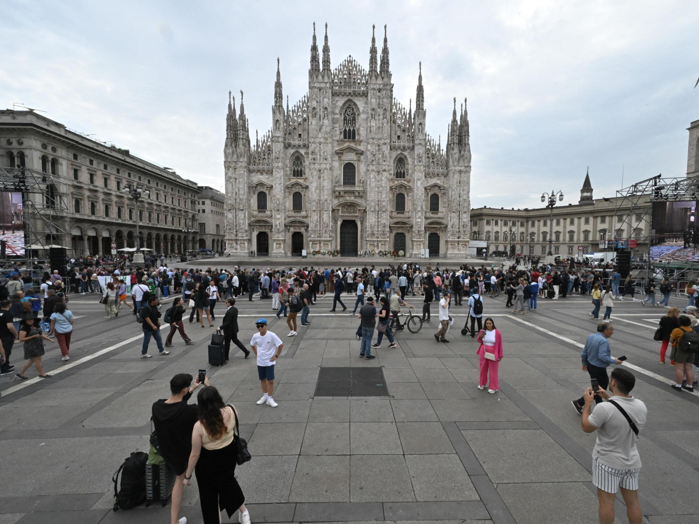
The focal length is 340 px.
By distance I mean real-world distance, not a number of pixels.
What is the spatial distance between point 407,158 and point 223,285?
30.0 metres

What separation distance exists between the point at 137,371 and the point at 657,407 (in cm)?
1033

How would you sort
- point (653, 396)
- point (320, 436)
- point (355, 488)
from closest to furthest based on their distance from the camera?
point (355, 488) < point (320, 436) < point (653, 396)

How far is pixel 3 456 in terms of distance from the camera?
471 centimetres

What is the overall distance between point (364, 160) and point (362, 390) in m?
36.6

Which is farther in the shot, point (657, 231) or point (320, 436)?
point (657, 231)

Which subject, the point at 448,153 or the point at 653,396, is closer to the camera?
the point at 653,396

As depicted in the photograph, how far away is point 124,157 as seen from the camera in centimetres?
4628

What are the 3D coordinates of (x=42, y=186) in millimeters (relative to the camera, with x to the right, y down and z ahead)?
(-29761, -7390, 33925)

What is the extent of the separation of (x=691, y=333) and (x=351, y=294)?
14930 mm

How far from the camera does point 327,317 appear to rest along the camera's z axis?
1325 cm

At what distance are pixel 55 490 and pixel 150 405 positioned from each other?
198 cm

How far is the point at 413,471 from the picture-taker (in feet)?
13.7

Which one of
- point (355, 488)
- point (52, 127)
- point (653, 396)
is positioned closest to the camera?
point (355, 488)

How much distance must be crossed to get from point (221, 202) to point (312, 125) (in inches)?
1840

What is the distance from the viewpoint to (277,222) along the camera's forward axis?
39.9 metres

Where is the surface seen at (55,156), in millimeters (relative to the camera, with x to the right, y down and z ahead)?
(-30160, -10900, 35908)

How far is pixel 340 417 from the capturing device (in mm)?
5500

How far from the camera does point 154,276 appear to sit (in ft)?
55.6

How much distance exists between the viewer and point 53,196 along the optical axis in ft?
113

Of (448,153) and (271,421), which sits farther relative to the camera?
(448,153)

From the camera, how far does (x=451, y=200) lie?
4036cm

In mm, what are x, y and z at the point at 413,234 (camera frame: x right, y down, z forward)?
(7801, -3427, 40725)
